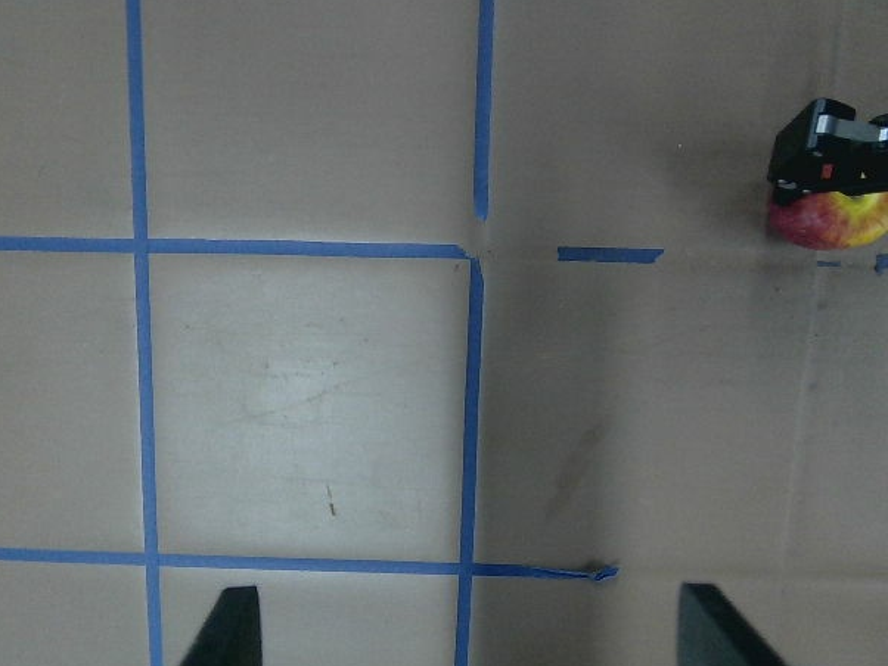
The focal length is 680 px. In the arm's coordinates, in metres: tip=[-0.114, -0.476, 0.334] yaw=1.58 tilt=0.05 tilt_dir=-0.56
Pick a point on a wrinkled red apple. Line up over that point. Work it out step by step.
Wrinkled red apple: pixel (823, 220)
Going straight down, the gripper lands at: (449, 358)
Offset right in the image ~ 0.230 m
Offset up in the image ~ 0.095 m
Image right, in the arm's axes = (cos(yaw), sin(yaw)) = (cos(1.58), sin(1.58)) = (-0.009, 1.000)
Image up, in the arm's axes = (-sin(yaw), cos(yaw)) = (-1.000, -0.009)
Move = offset right * image right + offset up * image up = 0.230 * (-0.009, 1.000) + 0.095 * (-1.000, -0.009) = (-0.097, 0.229) m
Goal = tip + move = (-0.114, -0.476) + (-0.097, 0.229) = (-0.211, -0.247) m
Length of the move = sqrt((-0.097)**2 + 0.229**2) = 0.249 m
Lined up to begin with (within 0.02 m)? 0.249 >= 0.02, so no
